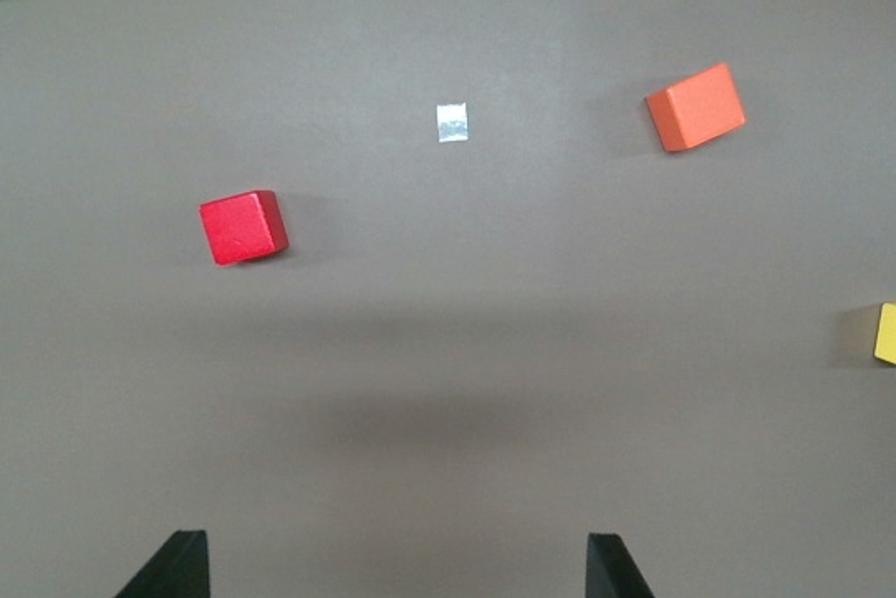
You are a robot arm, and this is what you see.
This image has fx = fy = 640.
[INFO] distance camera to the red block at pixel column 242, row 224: 49.5cm.
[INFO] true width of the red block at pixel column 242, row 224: 5.9cm.
